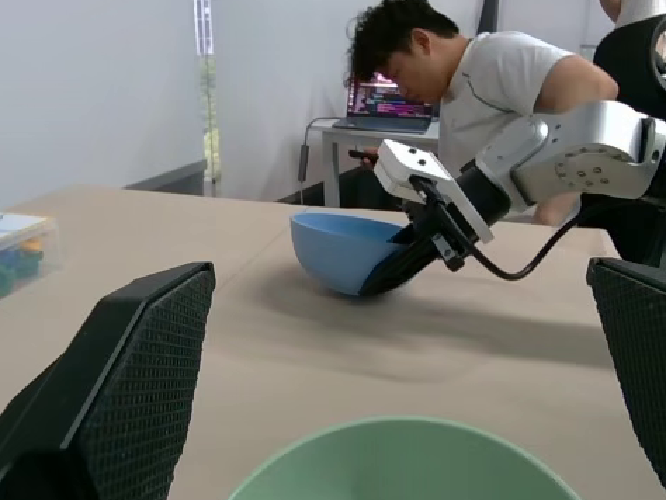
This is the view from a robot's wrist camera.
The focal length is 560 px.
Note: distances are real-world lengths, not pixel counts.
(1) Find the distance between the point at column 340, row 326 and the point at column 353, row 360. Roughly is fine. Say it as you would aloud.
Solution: Five centimetres.
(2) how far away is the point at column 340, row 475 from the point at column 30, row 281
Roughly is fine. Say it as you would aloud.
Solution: Forty-four centimetres.
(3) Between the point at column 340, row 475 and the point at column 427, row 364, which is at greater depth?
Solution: The point at column 427, row 364.
